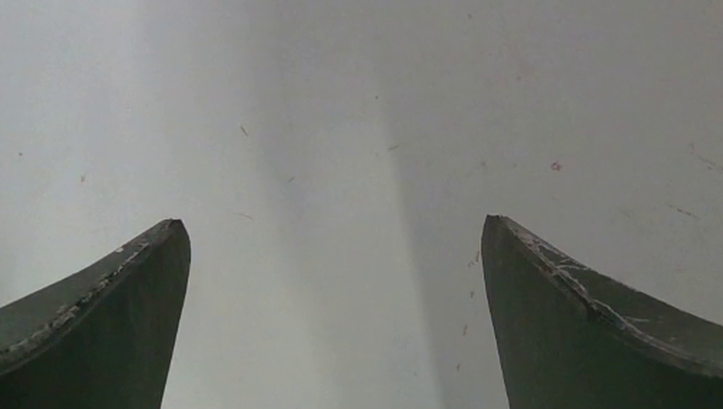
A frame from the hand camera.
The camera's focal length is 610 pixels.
Checking: how far is the surface at (x=262, y=325) from my camera right now? Give it in cm. -> approximately 26.1 cm
Checking: how far is the surface at (x=199, y=12) from my camera right now? Give it in cm. -> approximately 30.5 cm
Checking: how far is the surface at (x=54, y=328) from my camera right now? Give it in cm. -> approximately 8.3 cm
Checking: how far is the surface at (x=665, y=339) from my camera right now? Give it in cm. -> approximately 7.8 cm
Checking: how far is the surface at (x=349, y=188) from my camera right now? Give it in cm. -> approximately 27.9 cm
Checking: how far is the surface at (x=310, y=208) from my camera right now? Give it in cm. -> approximately 27.6 cm
How much is the distance from the surface at (x=199, y=12) to the surface at (x=310, y=208)? Give it in cm. -> approximately 12.0 cm
What's the distance to the surface at (x=100, y=96) from the camera position? Give it in cm. -> approximately 29.1 cm
